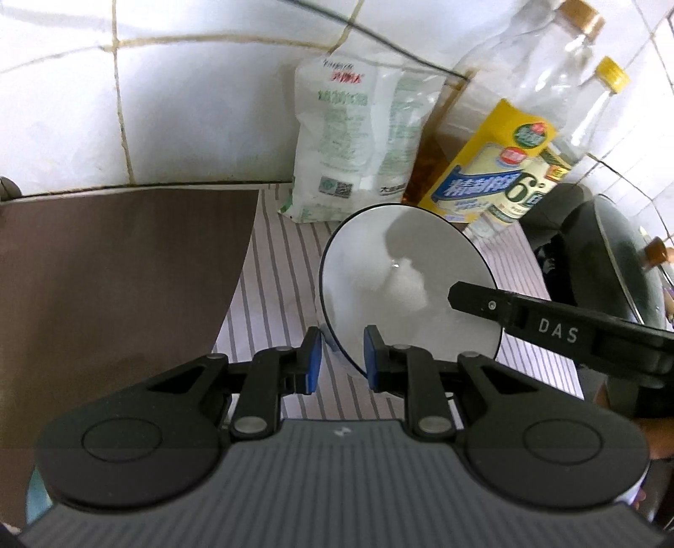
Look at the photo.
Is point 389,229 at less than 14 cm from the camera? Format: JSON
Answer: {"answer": false}
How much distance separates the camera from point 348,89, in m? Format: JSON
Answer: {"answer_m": 0.181}
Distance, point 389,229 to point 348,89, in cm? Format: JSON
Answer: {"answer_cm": 9.4}
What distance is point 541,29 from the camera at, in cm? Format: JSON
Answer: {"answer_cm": 14.1}
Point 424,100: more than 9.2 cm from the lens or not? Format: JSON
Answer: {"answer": true}
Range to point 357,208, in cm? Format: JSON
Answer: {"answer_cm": 24.2}
